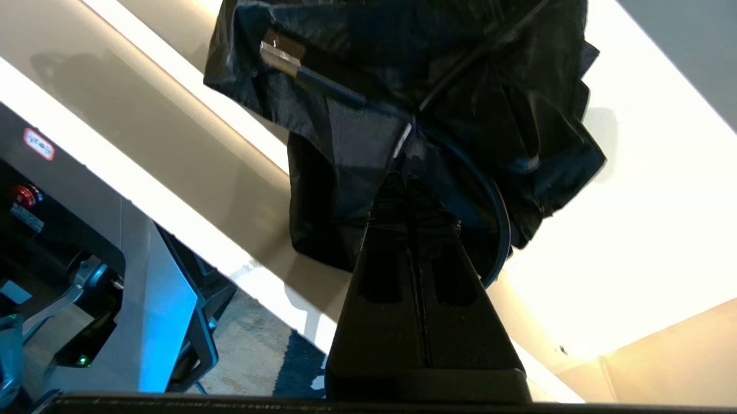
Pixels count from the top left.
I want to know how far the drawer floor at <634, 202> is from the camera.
~20.7 centimetres

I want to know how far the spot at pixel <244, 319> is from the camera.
~78.8 centimetres

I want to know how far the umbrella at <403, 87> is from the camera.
~13.2 centimetres

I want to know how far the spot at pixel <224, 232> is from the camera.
~14.7 centimetres

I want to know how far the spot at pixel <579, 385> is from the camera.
~22.8 centimetres

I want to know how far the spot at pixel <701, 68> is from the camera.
~17.0 centimetres

